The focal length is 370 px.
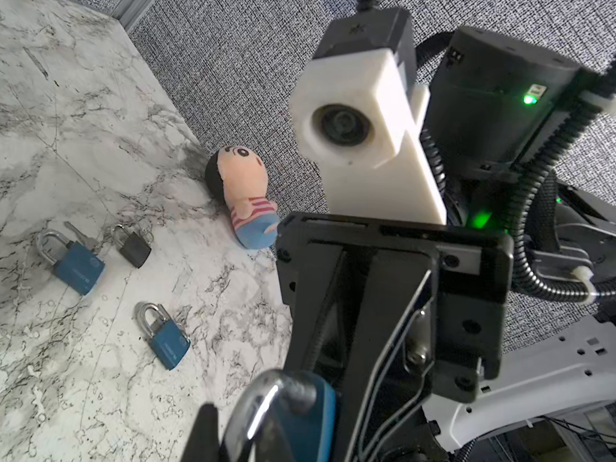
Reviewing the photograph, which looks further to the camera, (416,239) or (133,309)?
(133,309)

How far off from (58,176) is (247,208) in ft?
0.967

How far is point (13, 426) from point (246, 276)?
15.15 inches

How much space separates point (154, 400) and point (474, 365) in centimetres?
26.6

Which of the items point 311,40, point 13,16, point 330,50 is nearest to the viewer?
point 330,50

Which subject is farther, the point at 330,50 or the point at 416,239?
the point at 416,239

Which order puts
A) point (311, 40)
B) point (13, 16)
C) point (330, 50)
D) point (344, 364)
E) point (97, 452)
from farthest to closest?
point (311, 40)
point (13, 16)
point (97, 452)
point (344, 364)
point (330, 50)

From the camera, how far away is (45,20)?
455 mm

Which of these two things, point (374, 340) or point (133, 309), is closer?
point (374, 340)

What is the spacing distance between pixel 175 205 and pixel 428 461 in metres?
0.414

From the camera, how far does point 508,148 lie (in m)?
0.211

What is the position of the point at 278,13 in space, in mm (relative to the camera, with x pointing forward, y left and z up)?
(681, 57, 379)

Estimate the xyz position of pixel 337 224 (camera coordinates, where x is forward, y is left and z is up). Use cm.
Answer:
(18.3, -1.2, 0.3)

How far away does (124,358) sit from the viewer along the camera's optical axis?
1.029ft

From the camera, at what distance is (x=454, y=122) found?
0.213m

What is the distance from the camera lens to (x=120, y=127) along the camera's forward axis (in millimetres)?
485

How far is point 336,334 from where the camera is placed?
158 mm

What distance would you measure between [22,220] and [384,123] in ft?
1.041

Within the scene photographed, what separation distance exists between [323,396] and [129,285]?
0.302 metres

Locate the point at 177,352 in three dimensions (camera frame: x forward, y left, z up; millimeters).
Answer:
(356, 129, -112)

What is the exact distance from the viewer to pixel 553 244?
0.259 m

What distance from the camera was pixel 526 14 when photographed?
0.639m

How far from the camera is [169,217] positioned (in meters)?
0.482
